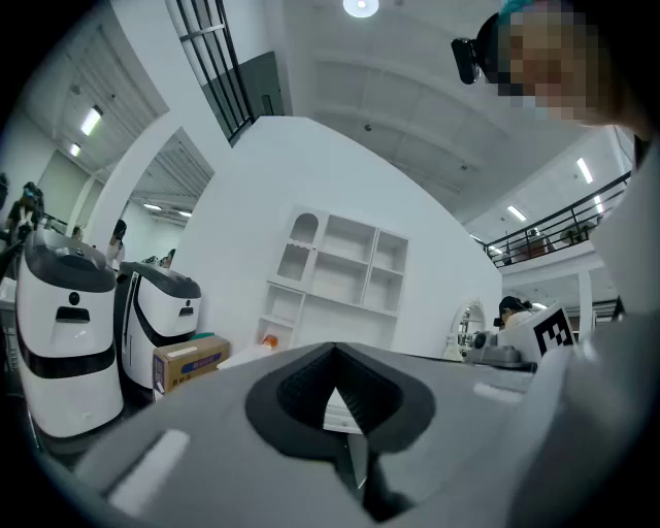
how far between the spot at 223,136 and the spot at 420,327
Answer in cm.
304.0
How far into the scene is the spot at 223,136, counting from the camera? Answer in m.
1.342
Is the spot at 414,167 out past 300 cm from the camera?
Yes.
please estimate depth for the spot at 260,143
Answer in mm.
1609
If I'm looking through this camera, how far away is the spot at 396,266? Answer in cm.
127.1
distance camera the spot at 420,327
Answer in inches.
50.0
